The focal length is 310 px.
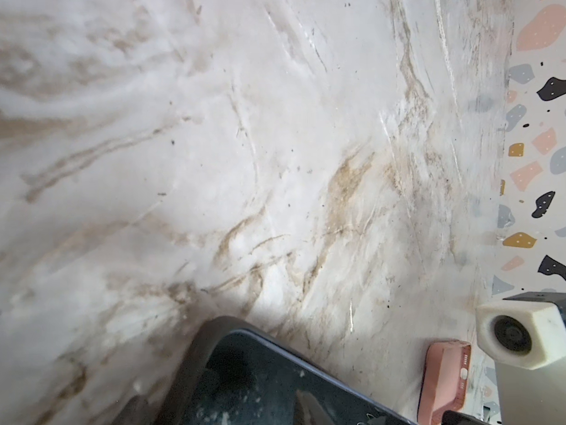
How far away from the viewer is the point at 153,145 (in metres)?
0.089

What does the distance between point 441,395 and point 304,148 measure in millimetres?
341

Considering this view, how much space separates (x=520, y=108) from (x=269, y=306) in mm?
656

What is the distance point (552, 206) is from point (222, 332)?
2.200ft

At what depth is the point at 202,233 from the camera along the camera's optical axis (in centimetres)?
10.4

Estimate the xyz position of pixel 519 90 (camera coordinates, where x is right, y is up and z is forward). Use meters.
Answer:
(0.381, 0.184, 0.624)

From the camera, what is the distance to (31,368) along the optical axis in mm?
63

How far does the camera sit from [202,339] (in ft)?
0.325

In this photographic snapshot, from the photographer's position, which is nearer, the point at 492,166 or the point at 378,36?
the point at 378,36

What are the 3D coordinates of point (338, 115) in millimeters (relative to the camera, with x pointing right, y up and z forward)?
(26, 46, 174)

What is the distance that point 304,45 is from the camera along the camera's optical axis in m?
0.149

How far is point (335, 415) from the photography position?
13.1 cm

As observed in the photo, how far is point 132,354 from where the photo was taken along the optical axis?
83 millimetres

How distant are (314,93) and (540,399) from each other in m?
0.204

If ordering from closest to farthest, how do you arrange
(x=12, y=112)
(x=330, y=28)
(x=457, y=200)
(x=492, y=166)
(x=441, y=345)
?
(x=12, y=112)
(x=330, y=28)
(x=441, y=345)
(x=457, y=200)
(x=492, y=166)

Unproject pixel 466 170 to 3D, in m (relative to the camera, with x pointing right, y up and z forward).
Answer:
(0.196, 0.040, 0.395)

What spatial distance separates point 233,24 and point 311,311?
12.4 centimetres

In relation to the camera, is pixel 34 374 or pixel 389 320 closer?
pixel 34 374

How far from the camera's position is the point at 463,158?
383 millimetres

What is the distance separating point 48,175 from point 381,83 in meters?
0.197

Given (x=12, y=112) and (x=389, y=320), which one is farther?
(x=389, y=320)

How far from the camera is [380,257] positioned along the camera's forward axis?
0.731ft

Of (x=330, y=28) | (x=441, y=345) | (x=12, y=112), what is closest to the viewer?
(x=12, y=112)
